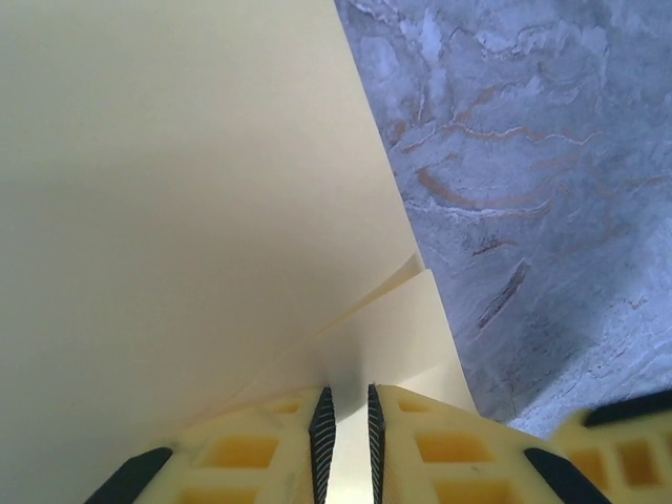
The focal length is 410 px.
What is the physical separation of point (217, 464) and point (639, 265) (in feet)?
0.56

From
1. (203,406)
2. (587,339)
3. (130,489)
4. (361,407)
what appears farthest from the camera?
(587,339)

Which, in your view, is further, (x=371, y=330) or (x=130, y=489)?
(x=371, y=330)

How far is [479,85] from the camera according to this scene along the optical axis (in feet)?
0.31

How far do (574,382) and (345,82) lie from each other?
0.14 meters

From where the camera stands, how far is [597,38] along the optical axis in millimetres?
113

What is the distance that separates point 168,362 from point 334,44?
64mm

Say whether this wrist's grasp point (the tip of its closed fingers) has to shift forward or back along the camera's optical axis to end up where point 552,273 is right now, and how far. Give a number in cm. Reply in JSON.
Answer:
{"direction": "forward", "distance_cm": 3.6}

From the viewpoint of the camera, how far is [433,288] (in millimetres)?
102

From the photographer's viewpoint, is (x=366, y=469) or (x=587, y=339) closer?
(x=366, y=469)

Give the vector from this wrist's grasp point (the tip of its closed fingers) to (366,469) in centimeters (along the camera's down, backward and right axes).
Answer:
(2.2, -1.4, 0.5)

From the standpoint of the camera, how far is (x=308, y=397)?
0.08m

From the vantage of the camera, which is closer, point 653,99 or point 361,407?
point 361,407

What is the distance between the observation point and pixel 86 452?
2.70 inches

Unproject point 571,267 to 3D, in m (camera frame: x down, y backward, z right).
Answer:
(0.005, -0.134, 0.075)

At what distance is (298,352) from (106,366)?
3.5 centimetres

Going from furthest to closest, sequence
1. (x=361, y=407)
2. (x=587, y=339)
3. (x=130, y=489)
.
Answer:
(x=587, y=339) > (x=361, y=407) > (x=130, y=489)

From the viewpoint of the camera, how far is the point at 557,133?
113mm

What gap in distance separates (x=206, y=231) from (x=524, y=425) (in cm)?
13.1

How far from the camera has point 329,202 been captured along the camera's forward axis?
0.08m

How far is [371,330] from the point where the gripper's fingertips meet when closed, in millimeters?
18

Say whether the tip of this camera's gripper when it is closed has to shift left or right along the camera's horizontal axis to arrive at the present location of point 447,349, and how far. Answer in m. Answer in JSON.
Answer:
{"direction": "right", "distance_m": 0.027}

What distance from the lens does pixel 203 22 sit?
2.45 inches

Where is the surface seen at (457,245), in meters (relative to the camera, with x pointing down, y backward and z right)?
(-0.002, -0.103, 0.029)

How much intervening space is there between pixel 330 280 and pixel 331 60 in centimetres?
4.2

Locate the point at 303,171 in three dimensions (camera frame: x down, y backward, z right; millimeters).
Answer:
(-15, -77, -7)

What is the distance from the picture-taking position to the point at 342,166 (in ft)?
0.27
